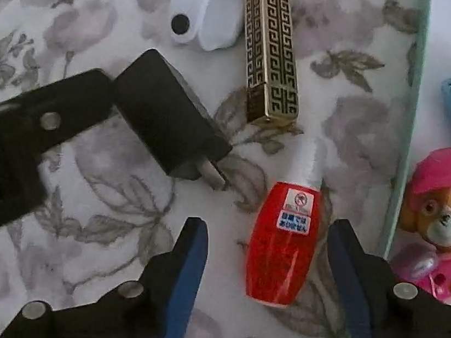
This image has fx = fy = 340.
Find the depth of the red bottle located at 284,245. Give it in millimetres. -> Roughly 133 millimetres.
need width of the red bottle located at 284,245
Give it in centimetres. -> 2.7 centimetres, roughly.
